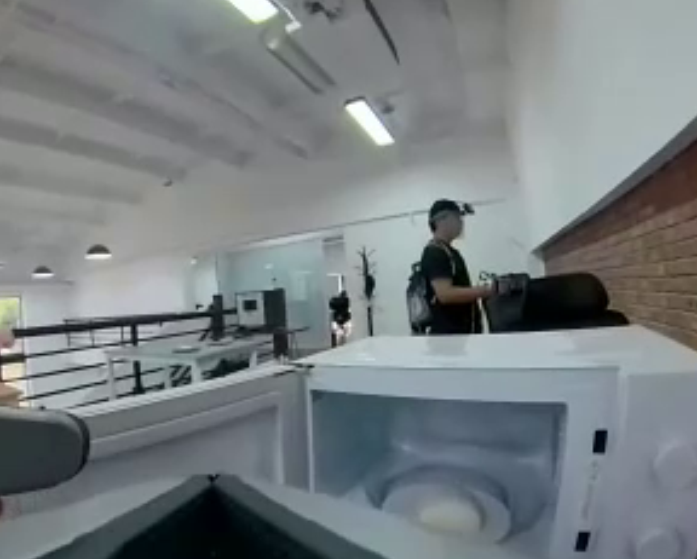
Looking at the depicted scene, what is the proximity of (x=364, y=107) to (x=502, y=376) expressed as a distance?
3582 mm

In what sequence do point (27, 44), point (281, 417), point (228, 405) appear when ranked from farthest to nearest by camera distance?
point (27, 44) > point (281, 417) > point (228, 405)

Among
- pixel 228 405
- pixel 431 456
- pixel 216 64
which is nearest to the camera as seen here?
pixel 228 405

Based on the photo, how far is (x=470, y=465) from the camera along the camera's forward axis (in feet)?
1.874

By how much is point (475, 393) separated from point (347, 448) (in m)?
0.258

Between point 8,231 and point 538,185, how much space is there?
663.7 centimetres

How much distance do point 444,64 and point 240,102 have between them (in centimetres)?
214.5

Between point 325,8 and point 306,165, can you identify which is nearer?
point 325,8

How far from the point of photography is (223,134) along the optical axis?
4619 mm

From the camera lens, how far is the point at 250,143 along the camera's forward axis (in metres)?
4.983

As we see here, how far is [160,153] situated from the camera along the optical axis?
4530mm

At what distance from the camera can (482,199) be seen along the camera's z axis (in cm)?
456.9

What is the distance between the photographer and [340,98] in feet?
10.896

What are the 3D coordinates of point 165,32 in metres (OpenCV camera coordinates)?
(-1.377, -2.144, 2.507)

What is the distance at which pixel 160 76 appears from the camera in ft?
9.611

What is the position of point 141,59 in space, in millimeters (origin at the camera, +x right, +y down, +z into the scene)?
(-1716, -2066, 2676)

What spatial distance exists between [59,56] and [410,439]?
387.3cm

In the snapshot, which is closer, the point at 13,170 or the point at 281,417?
the point at 281,417

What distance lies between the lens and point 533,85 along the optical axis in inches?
101.76

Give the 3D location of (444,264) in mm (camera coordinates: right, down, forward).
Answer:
(582, -88, 2332)

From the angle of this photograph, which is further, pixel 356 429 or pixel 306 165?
pixel 306 165

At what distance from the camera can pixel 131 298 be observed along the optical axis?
450.4 centimetres

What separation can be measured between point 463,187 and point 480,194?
22.3 cm
